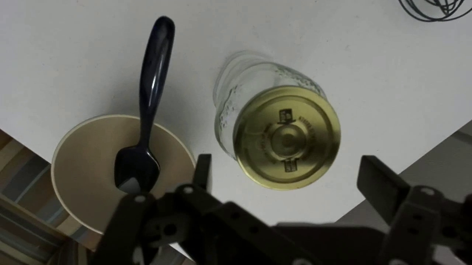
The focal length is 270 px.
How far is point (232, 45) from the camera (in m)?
0.308
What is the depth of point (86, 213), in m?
0.301
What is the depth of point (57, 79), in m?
0.306
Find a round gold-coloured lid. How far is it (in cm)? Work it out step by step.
Location: (287, 128)
Edges: (233, 138), (340, 138)
Span in the image = 340 - 233 = 107 px
Real span ~ 6.4 cm
Depth = focal length * real span / span in the image = 270 * 6.4 / 107 = 16.1 cm
